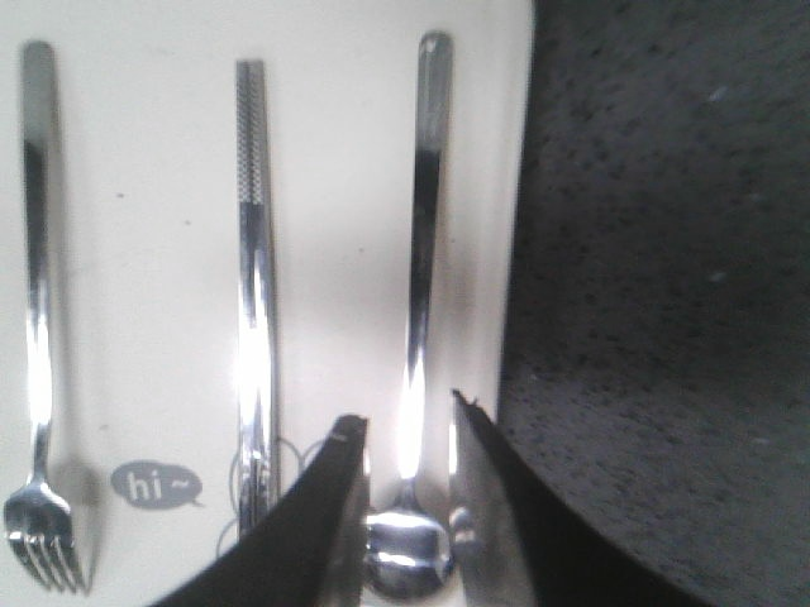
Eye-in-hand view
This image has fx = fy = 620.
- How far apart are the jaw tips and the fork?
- 15.7 cm.
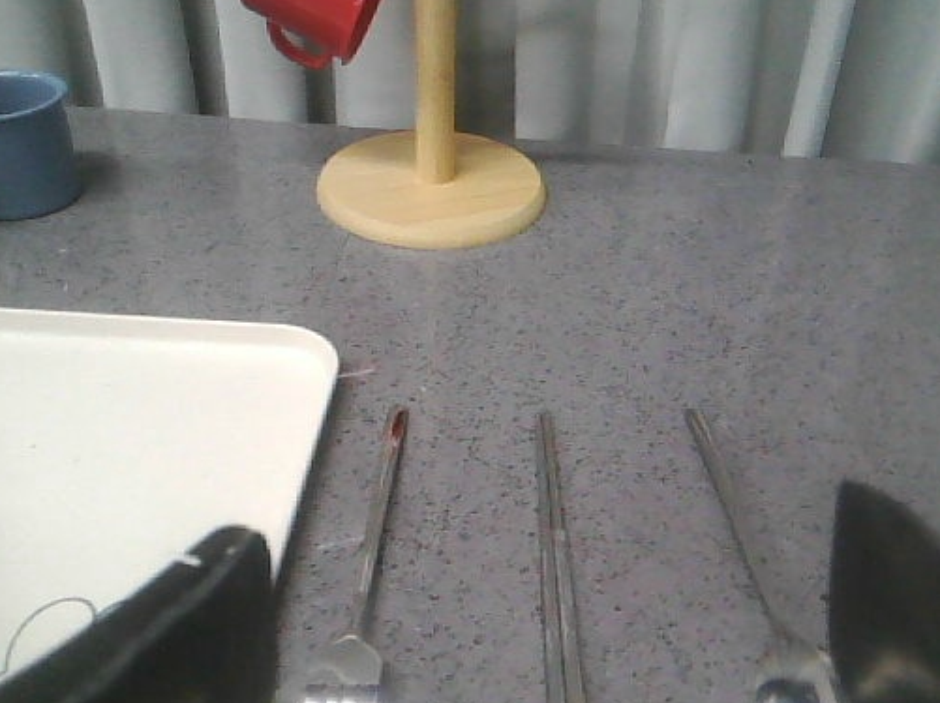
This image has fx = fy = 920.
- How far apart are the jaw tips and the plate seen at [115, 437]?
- 35.1 cm.
